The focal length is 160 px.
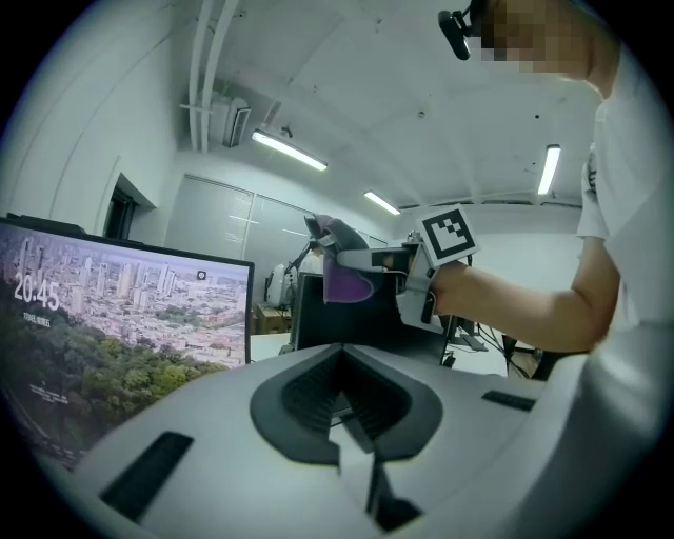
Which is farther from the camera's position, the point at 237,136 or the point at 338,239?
the point at 237,136

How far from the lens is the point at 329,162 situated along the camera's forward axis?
10.297 ft

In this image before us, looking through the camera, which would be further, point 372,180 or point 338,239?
point 372,180

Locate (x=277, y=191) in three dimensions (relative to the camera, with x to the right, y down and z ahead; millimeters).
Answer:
(-1130, -1384, 2625)

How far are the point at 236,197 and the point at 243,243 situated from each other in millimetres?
780

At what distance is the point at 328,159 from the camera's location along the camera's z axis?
303.5cm

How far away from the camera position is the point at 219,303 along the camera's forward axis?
5.78 inches

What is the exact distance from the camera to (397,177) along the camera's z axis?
3.294 m

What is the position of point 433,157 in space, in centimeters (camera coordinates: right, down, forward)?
(177.4, -208.8, 241.3)

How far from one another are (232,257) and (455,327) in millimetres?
2996

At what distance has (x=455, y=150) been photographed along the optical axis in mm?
2058

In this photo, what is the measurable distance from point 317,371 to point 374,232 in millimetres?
4481

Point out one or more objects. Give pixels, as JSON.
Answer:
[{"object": "lit monitor", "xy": [116, 348]}]

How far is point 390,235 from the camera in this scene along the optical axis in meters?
4.798

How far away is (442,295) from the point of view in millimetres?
188

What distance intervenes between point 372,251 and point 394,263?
0.035m

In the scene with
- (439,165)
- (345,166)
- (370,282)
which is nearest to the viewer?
(370,282)

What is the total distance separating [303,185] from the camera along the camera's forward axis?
115.43 inches
